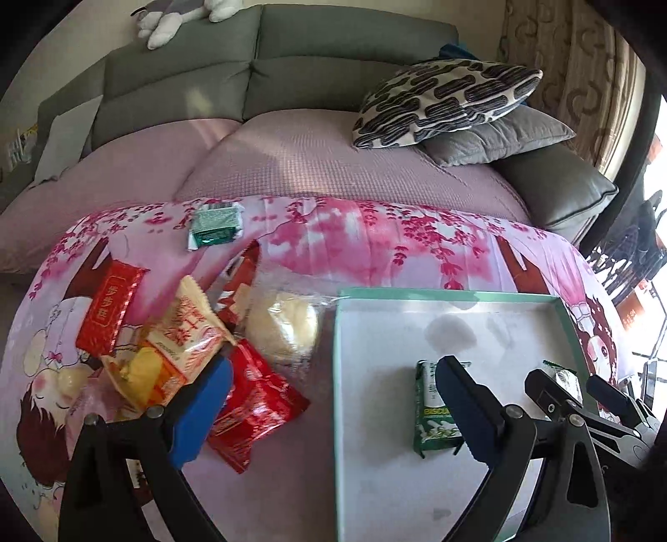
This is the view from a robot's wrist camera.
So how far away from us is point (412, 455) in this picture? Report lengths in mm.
About 158 millimeters.
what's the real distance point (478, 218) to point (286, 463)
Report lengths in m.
Roughly 0.417 meters in a straight line.
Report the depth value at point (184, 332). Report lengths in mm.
Around 136 millimeters.
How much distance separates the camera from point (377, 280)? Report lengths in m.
Maybe 0.264 meters.
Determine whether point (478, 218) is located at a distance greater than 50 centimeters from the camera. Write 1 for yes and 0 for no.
0
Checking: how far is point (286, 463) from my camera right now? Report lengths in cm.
Maybe 15.3 centimeters.
